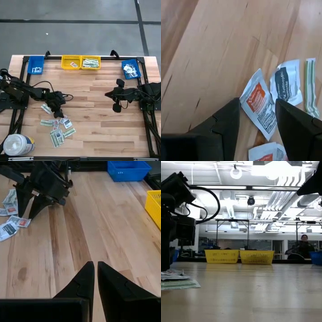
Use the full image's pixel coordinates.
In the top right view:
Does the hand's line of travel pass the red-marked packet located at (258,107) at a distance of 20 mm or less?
yes
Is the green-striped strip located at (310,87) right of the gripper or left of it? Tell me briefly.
Right, I think.
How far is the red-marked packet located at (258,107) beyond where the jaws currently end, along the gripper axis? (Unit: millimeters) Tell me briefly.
Roughly 15 mm ahead of the tips.
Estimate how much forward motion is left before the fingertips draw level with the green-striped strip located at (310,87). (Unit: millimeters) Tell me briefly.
82 mm from the fingertips.
